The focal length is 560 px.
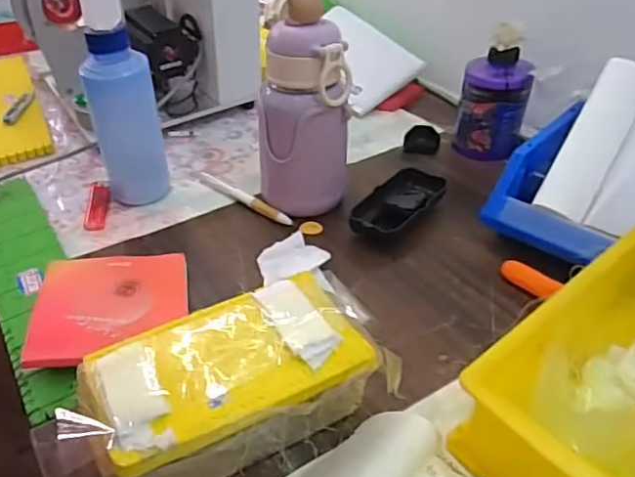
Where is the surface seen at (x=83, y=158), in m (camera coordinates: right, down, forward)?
(-0.286, -0.098, 0.651)

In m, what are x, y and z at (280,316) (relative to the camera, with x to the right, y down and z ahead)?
(-0.023, 0.047, 0.335)

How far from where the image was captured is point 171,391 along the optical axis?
0.289 metres

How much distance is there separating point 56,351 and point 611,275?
1.290ft

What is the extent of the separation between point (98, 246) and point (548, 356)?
39.6cm

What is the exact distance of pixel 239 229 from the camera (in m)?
0.557

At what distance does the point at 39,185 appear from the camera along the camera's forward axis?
60.5cm

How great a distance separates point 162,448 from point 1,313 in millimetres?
267

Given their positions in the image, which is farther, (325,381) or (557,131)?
(557,131)

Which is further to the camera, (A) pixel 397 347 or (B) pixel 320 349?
(A) pixel 397 347

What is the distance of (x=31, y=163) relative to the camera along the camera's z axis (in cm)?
64.0

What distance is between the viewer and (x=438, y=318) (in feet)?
1.533

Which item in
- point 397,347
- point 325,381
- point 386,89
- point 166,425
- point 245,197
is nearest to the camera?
point 166,425

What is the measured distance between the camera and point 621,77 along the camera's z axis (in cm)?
53.8

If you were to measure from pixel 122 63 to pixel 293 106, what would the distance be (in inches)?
6.54

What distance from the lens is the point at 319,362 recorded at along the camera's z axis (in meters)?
0.315

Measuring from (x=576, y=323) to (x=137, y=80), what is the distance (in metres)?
0.419

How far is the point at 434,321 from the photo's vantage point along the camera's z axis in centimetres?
46.5

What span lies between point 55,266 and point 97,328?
96 mm

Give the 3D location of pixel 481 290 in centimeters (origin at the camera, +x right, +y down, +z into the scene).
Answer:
(13.3, 4.4, 49.3)

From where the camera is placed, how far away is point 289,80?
0.496 metres

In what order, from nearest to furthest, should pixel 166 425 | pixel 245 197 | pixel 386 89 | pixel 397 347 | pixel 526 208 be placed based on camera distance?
pixel 166 425, pixel 397 347, pixel 526 208, pixel 245 197, pixel 386 89
